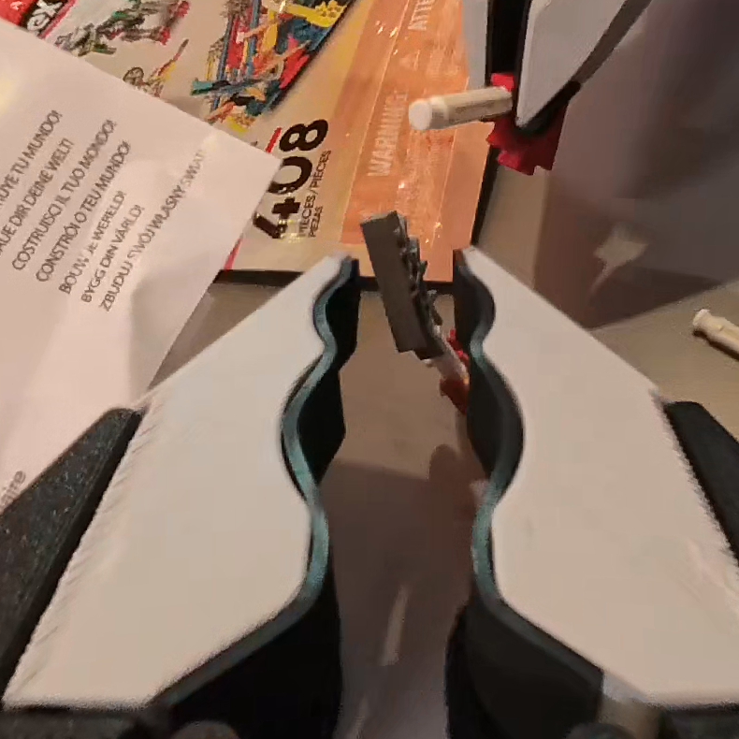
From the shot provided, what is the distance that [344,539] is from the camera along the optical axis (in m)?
0.208

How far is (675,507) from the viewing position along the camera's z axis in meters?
0.079

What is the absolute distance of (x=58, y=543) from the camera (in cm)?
8.0

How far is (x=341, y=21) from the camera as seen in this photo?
0.285 metres

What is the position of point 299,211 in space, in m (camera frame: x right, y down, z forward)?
(-0.022, -0.054, 0.252)

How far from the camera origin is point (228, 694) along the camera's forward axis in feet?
0.221

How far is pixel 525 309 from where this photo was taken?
0.113m

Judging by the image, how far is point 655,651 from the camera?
0.216 ft

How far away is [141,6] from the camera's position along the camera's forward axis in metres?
0.346

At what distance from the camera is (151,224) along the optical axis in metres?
0.119
